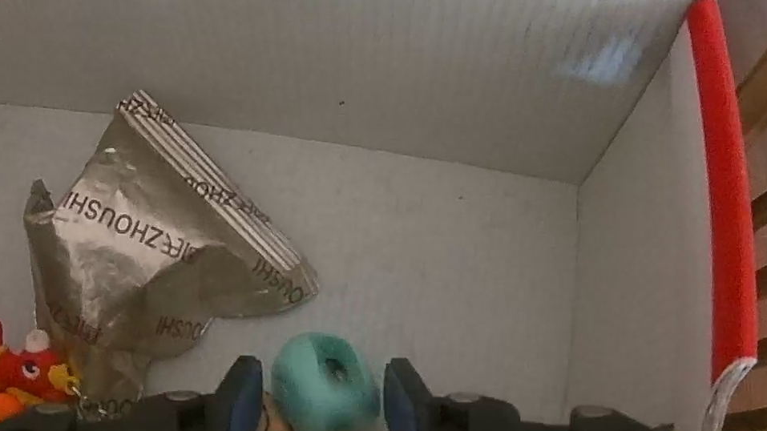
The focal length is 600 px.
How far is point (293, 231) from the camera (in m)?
0.213
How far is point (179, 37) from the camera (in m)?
0.186
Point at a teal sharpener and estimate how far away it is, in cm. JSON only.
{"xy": [327, 396], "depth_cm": 17.0}
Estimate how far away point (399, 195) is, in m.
0.217
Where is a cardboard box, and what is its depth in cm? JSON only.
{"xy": [259, 7], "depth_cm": 16.9}
